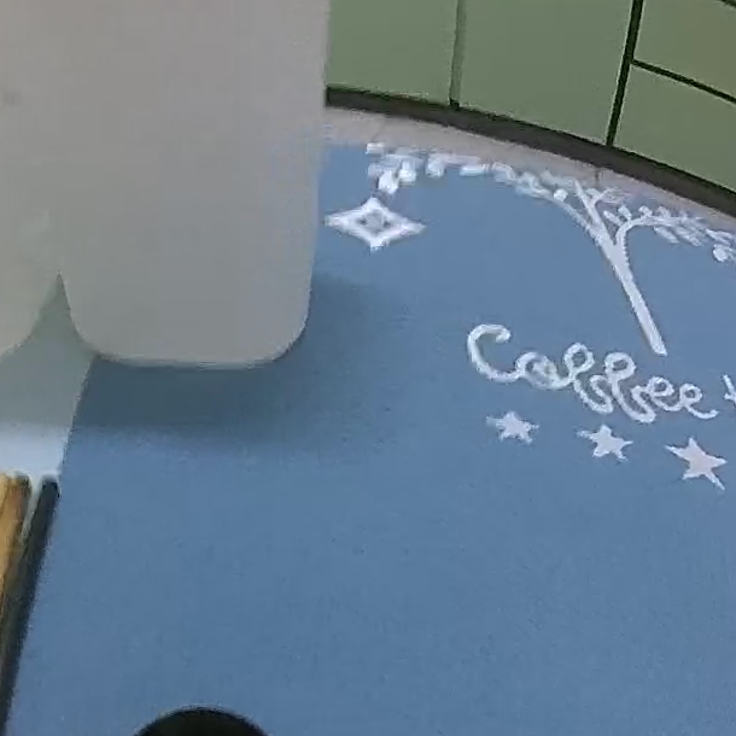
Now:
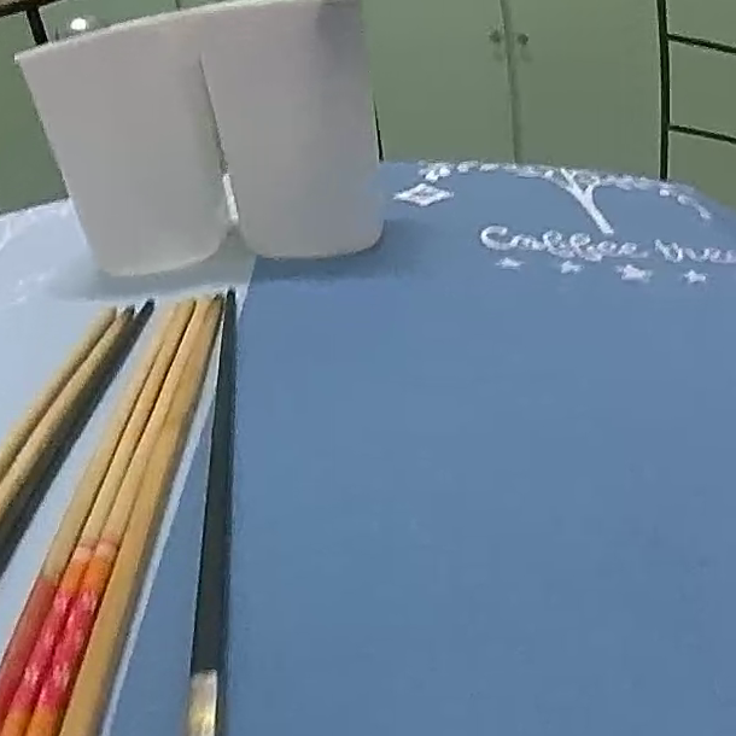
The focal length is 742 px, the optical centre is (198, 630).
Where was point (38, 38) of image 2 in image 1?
out of view
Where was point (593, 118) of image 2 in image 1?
[548, 42]
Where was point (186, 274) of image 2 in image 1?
out of view
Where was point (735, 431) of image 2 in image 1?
out of view
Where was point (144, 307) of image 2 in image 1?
out of view
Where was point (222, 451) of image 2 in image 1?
out of view
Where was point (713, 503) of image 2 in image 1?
out of view
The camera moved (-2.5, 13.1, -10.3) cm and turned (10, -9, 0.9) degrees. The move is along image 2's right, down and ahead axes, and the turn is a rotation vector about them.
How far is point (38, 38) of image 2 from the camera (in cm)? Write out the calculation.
Match in image 1: out of view, so can't triangulate
Depth ≈ 162.6 cm
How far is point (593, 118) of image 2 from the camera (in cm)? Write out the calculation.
Match in image 1: (548, 42)
Lens distortion: too large to triangulate
Depth ≈ 123.6 cm
